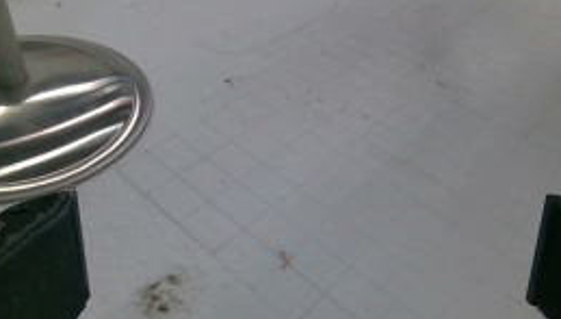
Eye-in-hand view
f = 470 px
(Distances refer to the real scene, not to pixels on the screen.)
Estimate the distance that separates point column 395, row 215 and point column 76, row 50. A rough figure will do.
Roughly 0.22m

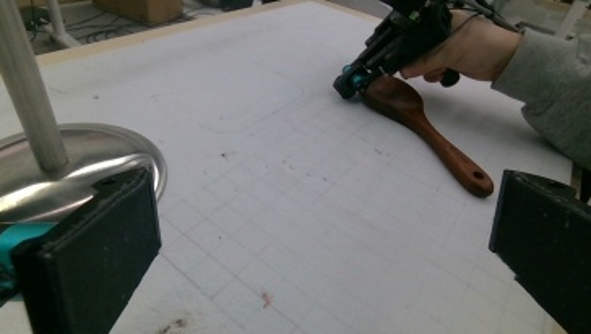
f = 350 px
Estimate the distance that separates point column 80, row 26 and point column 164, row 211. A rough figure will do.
Roughly 2.15m

